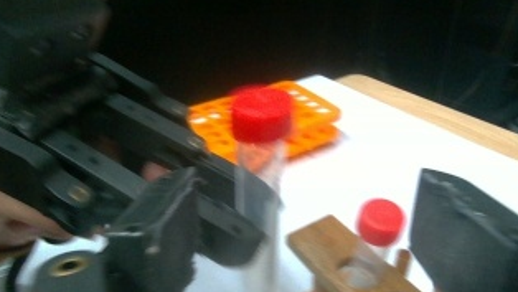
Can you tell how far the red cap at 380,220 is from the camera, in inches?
Roughly 6.2 in from the viewpoint.

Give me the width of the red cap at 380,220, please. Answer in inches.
Looks like 0.7 in.

